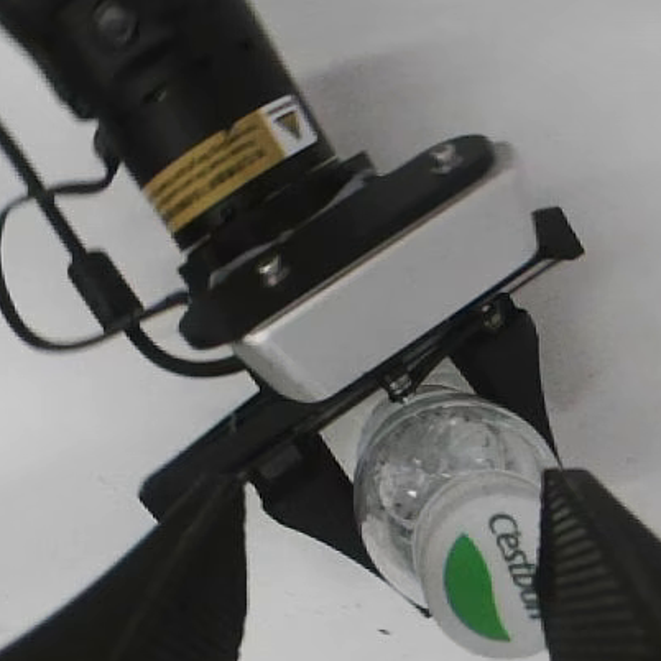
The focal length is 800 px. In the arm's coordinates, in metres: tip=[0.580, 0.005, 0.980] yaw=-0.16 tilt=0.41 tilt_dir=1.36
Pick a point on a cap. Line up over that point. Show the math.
Cap: pixel (489, 577)
Where the gripper would land: (385, 451)
Error right in the image ≈ 0.018 m
Error up in the image ≈ -0.014 m
Image right, in the arm's axes = (cos(yaw), sin(yaw)) = (cos(-0.16), sin(-0.16)) = (0.987, -0.159)
Image up, in the arm's axes = (-sin(yaw), cos(yaw)) = (0.159, 0.987)
Move = error right · image right + error up · image up = 0.018 · (0.987, -0.159) + (-0.014) · (0.159, 0.987) = (0.016, -0.017) m
New position = tip + move = (0.580, 0.005) + (0.016, -0.017) = (0.596, -0.012) m
Length of the move = √(0.016² + (-0.017)²) = 0.023 m
Already lined up (within 0.02 m)? 0.023 ≥ 0.02, so no
